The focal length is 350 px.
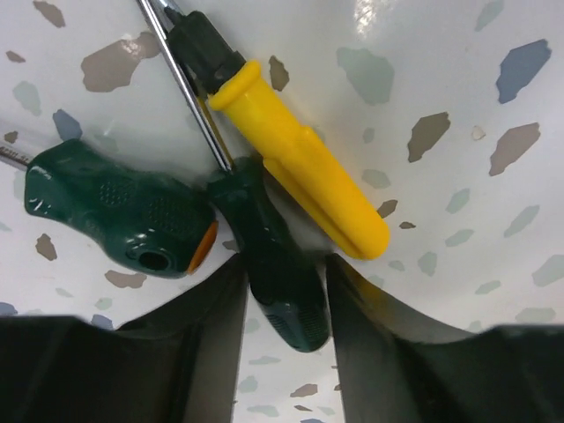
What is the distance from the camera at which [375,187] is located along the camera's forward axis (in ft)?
0.426

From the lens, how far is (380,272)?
0.155 m

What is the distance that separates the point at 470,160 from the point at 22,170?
16.0cm

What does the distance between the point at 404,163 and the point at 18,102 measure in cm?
13.4

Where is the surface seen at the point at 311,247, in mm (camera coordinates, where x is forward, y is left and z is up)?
(147, -10, -13)

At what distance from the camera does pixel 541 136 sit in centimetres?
11.6

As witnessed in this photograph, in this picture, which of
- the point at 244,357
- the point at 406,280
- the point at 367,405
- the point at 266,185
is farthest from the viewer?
the point at 244,357

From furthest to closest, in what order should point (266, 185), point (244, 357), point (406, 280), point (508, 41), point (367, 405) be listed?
point (244, 357)
point (406, 280)
point (266, 185)
point (508, 41)
point (367, 405)

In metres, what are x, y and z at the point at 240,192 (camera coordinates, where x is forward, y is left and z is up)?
(0.115, 0.016, 0.008)

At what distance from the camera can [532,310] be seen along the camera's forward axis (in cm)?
16.7

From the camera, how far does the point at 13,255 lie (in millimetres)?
155

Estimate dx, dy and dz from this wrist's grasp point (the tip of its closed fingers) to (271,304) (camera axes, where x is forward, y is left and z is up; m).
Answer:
(-0.017, 0.005, -0.016)

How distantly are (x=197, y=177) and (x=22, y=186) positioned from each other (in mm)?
71

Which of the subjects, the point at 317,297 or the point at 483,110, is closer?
the point at 483,110

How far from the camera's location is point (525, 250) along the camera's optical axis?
145 millimetres

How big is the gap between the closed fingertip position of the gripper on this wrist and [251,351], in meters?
0.074

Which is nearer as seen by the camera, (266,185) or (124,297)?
(266,185)

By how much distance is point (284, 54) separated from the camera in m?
0.104

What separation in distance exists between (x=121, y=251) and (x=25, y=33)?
7.1 cm

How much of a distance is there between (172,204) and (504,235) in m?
0.130

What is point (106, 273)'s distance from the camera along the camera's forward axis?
0.527ft

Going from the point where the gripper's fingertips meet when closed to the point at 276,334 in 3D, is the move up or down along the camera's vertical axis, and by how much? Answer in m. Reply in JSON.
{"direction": "down", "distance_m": 0.044}

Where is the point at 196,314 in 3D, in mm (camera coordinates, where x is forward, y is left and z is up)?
(81, 22, -23)

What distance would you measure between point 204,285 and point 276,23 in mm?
79

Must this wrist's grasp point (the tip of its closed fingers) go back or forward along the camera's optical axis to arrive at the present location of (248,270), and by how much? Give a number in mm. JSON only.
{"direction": "back", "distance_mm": 19}

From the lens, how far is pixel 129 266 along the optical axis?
0.370 feet
